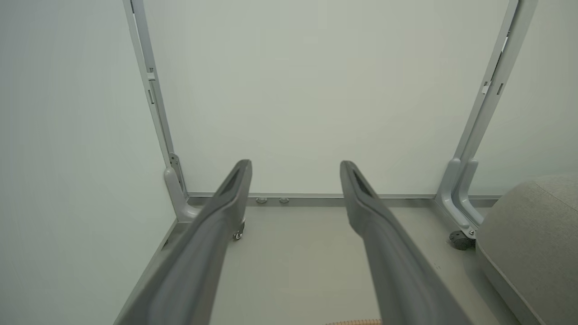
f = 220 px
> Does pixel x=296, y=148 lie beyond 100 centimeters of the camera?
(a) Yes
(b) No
b
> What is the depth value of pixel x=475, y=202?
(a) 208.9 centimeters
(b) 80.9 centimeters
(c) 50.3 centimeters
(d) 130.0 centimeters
b
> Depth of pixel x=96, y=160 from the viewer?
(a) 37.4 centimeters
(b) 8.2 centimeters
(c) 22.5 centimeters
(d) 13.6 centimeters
a
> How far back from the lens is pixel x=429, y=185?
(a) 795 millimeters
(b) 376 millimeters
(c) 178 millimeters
a
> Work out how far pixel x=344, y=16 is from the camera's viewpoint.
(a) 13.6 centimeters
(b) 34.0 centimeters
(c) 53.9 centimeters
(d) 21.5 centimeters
c
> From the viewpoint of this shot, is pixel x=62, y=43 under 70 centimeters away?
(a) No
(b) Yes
b
